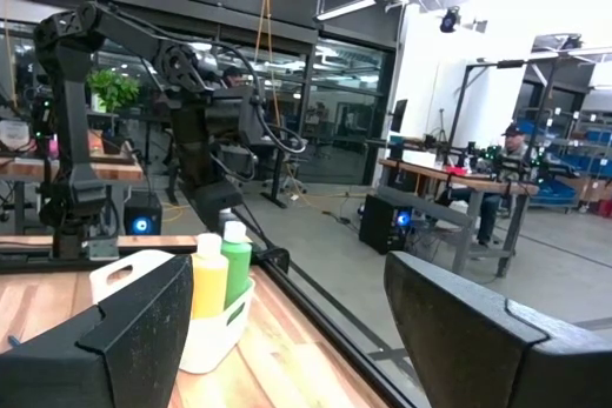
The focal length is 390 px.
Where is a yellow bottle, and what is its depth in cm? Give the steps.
Pixel: (210, 262)
Opposite edges: (209, 317), (210, 234)
Apparent size = sqrt((210 - 209)^2 + (317 - 234)^2) = 83 px
Physical size: about 9.5 cm
Distance from the camera = focal length * physical size / apparent size = 390 * 9.5 / 83 = 44.6 cm
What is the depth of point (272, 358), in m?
0.515
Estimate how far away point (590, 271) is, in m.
3.852
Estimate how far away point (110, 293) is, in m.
0.538
